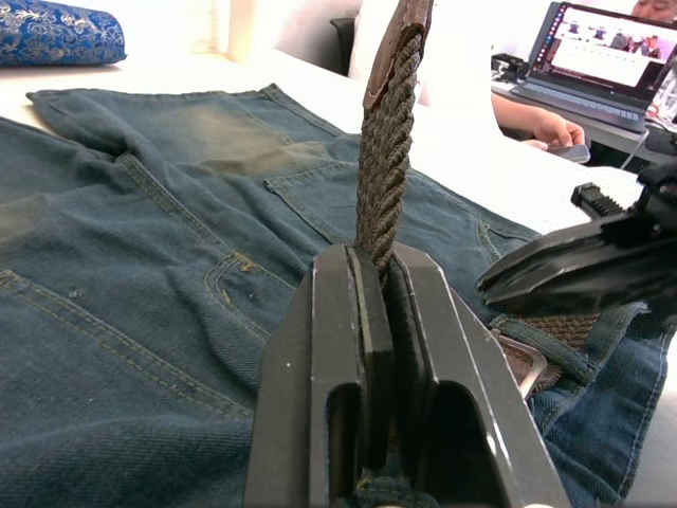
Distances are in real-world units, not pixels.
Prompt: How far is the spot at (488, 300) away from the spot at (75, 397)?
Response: I'd say 18.2 cm.

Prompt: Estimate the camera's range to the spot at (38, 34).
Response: Looks like 43.3 cm.

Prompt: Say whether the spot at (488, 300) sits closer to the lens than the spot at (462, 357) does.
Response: No.

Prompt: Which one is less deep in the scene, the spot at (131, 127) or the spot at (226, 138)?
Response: Going with the spot at (131, 127).

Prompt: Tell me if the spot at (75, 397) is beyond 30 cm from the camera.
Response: No.

